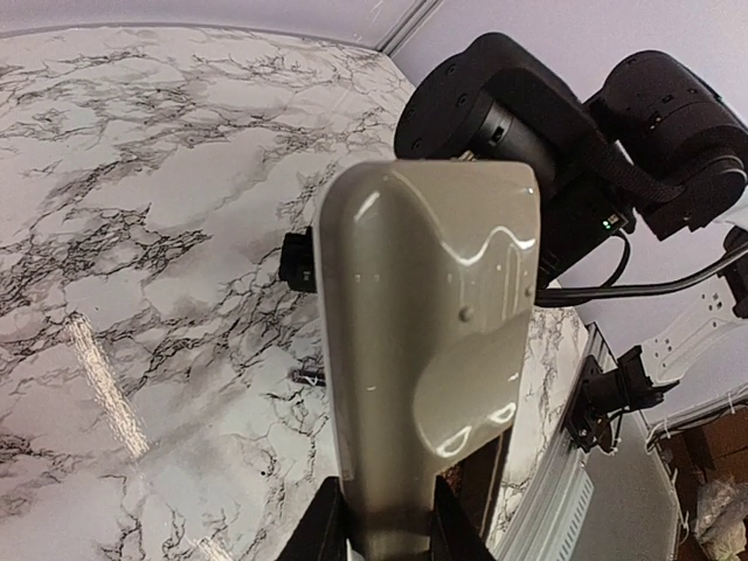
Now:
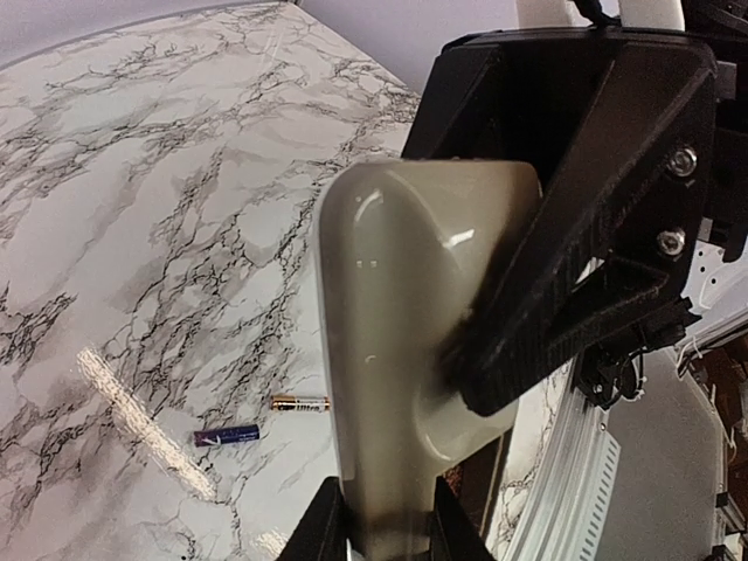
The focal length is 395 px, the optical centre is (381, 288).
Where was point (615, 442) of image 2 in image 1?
[590, 481]
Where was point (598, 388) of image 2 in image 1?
[583, 432]
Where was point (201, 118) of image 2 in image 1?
[320, 133]
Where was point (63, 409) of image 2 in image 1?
[185, 322]
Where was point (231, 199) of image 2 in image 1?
hidden
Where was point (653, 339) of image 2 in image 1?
[636, 402]
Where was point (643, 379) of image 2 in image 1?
[618, 439]
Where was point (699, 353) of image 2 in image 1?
[668, 433]
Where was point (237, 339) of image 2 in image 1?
hidden
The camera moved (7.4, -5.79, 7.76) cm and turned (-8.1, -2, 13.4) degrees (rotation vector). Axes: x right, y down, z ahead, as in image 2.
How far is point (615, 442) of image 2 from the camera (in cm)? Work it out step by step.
In image 1: (590, 481)
Lens distortion: too large to triangulate
Depth ≈ 40.3 cm
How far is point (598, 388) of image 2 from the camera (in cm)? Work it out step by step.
In image 1: (583, 432)
Lens distortion: too large to triangulate
Depth ≈ 41.3 cm
